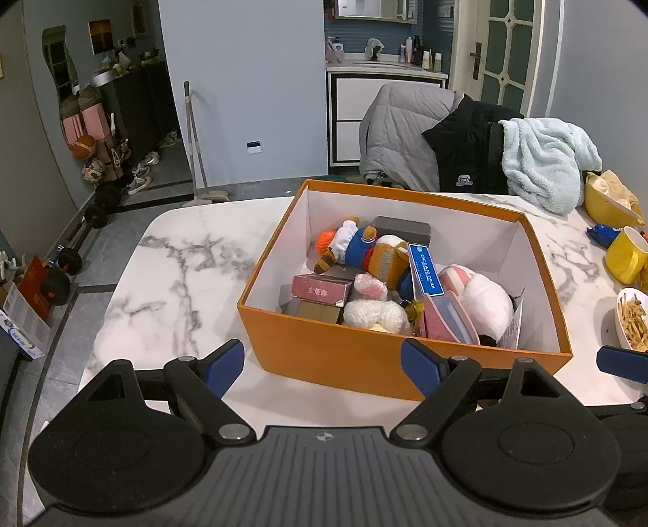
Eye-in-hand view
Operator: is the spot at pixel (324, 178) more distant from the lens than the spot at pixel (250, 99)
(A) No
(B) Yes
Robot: B
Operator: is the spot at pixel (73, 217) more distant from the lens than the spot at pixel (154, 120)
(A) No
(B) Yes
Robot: A
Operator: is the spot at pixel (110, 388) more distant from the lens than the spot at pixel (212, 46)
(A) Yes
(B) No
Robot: B
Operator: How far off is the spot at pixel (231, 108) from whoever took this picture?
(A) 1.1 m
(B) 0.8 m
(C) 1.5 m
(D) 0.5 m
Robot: C
